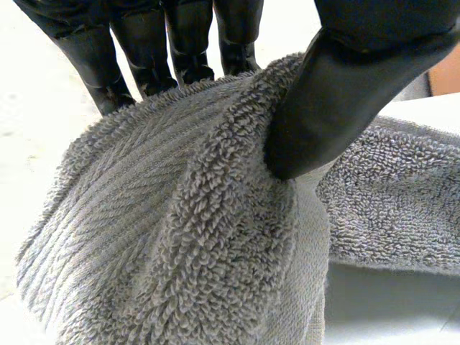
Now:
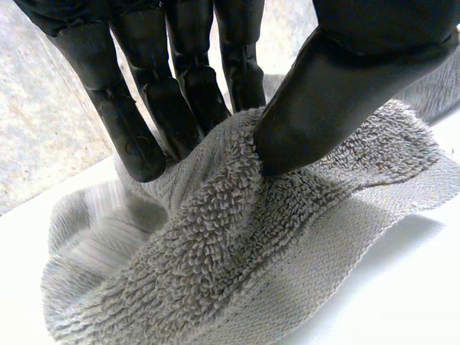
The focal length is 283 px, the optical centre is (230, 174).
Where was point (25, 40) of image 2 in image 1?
[87, 115]
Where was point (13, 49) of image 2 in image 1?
[77, 123]
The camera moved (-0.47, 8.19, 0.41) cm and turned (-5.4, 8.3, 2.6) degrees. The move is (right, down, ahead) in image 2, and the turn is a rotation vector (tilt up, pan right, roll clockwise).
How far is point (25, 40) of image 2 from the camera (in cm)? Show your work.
In image 1: (87, 115)
Lens distortion: small
Corrected for the turn = (87, 115) rotated by (5.4, -8.3, -2.6) degrees = (23, 88)
Shift in y = 88 − 40 = 48 px
Pixels from centre = 88 − 174 = -86 px
Depth = (focal length × move down − pixels from centre × move ahead) / shift = (283 × 8.19 − (-86) × 0.41) / 48 = (2317.77 − (-35.26)) / 48 = 2353.03 / 48 = 49.0 cm
